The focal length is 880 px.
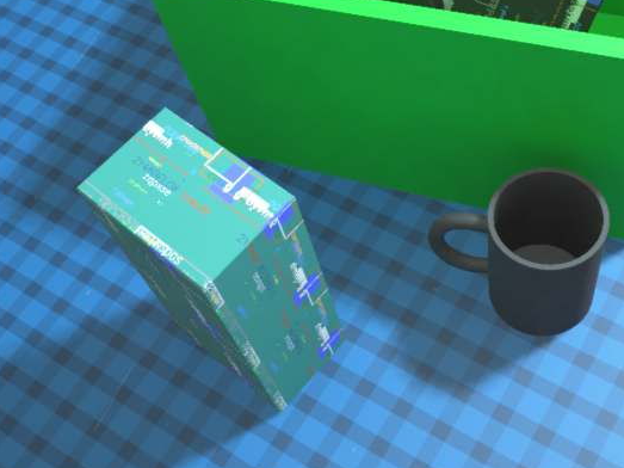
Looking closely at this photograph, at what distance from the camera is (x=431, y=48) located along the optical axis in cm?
46.7

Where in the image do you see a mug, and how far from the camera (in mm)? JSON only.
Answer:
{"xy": [537, 233], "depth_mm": 551}

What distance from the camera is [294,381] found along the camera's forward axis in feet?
1.740

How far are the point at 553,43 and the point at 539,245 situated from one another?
0.550 feet

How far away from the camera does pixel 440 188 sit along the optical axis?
0.585 meters

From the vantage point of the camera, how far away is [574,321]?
0.527 metres

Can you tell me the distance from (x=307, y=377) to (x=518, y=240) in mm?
159

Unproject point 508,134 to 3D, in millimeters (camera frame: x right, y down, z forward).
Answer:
(115, -58, 507)

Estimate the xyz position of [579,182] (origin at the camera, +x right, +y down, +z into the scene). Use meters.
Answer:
(0.150, -0.029, 0.486)

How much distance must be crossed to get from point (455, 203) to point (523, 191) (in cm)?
9.2

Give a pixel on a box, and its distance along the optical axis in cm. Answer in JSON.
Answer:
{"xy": [220, 253], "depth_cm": 40.5}

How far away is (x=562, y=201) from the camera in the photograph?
512mm

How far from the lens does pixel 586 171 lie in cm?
51.0

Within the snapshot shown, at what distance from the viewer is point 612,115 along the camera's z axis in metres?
0.459

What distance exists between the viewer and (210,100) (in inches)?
23.46
